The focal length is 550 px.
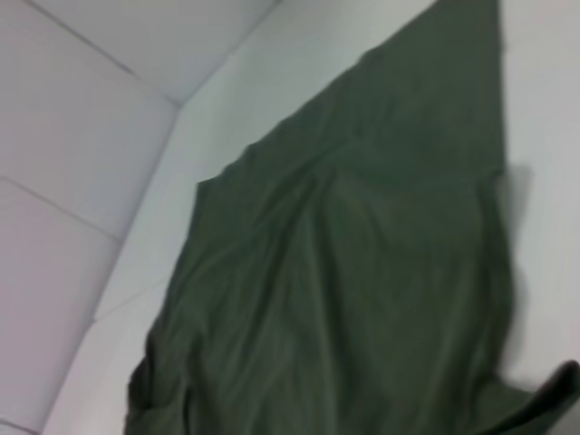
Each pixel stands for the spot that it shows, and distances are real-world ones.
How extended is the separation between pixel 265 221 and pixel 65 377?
22.55 inches

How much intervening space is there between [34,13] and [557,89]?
1133 mm

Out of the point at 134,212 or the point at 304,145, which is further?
the point at 134,212

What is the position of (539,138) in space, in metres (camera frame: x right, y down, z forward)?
(0.154, -0.052, 0.350)

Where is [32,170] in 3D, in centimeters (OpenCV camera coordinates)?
(-50.3, -9.5, 106.0)

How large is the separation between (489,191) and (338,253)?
146 millimetres

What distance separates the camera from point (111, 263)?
1.098 metres

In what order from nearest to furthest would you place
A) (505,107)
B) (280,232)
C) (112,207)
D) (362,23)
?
(505,107) < (280,232) < (362,23) < (112,207)

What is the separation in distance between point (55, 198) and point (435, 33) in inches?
32.20

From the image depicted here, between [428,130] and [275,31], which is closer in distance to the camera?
[428,130]

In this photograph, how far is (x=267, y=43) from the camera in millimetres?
1017

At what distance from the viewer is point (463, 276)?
339 mm

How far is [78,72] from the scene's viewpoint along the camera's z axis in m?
1.186

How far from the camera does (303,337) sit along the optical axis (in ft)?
1.446

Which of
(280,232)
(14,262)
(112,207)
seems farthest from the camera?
(112,207)

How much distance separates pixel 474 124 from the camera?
1.343ft

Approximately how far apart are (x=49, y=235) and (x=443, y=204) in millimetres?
866

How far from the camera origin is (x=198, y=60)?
1.215 meters

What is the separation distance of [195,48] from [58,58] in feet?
0.935

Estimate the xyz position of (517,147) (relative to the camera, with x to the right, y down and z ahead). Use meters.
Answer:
(0.145, -0.048, 0.362)

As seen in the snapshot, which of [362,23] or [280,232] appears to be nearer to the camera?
[280,232]

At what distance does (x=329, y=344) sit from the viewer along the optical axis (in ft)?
1.329

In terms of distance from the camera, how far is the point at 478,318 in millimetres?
314
